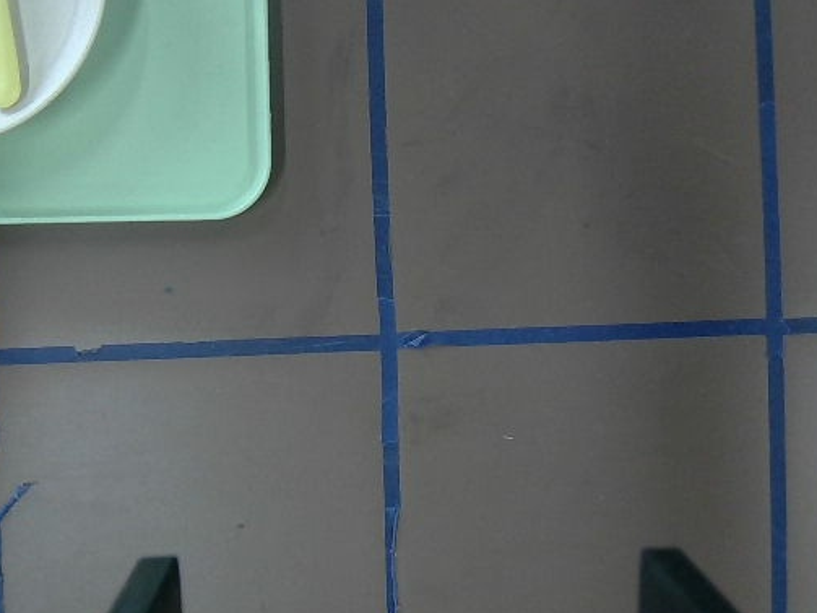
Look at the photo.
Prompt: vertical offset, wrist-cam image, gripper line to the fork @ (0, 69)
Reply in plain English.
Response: Target offset 16.2 cm up.

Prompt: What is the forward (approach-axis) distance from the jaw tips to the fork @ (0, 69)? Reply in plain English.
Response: About 29.7 cm.

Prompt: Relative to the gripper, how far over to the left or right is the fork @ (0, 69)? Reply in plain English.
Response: Should be 21.9 cm left.

